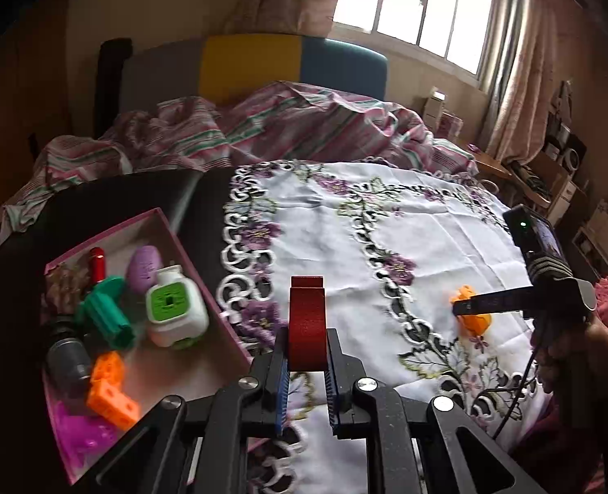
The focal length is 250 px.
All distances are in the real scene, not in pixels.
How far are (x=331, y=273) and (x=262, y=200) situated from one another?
0.170 metres

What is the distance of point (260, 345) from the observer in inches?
8.10

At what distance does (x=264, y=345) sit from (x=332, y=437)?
0.323 feet

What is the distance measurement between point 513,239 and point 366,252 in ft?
0.627

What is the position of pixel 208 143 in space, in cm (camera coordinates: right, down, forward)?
(-24.7, -27.5, 58.4)

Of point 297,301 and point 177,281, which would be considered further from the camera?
point 177,281

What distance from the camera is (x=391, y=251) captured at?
0.342 metres

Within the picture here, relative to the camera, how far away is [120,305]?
0.686ft

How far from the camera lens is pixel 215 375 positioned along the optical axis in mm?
177

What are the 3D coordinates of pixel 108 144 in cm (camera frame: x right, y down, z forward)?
(-49.7, -27.6, 46.0)

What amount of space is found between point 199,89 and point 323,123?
538mm

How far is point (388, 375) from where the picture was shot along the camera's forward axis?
7.84 inches

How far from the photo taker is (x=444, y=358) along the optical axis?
0.216 m

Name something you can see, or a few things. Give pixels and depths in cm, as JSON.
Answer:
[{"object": "teal cylinder", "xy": [107, 310], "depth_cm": 16.8}, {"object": "striped blanket", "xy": [266, 122], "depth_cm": 66.3}, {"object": "orange block", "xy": [111, 387], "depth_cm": 12.4}, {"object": "white embroidered tablecloth", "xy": [393, 216], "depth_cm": 41.1}, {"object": "red arch-shaped block", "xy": [306, 322], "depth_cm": 10.2}, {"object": "purple egg", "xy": [144, 267], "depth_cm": 21.9}]

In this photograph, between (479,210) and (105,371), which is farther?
(479,210)

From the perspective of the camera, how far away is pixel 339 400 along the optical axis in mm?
68

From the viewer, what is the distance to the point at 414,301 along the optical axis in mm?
275

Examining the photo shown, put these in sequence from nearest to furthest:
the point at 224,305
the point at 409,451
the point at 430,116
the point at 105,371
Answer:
1. the point at 409,451
2. the point at 105,371
3. the point at 224,305
4. the point at 430,116
